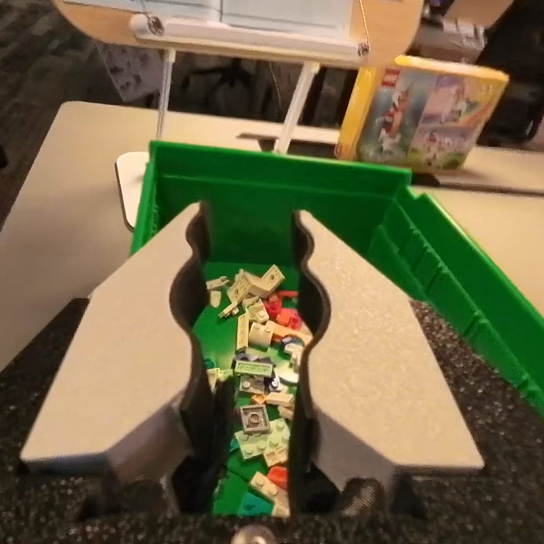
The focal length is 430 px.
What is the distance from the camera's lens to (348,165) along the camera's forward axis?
34.2 cm

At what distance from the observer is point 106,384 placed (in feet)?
0.24

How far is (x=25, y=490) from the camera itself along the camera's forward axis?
59 millimetres

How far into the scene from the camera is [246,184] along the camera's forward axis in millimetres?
333

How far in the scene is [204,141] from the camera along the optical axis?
1.859 feet

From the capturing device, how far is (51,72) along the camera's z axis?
265.3 centimetres

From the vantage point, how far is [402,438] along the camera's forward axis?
0.226 feet

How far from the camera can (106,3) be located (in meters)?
0.30
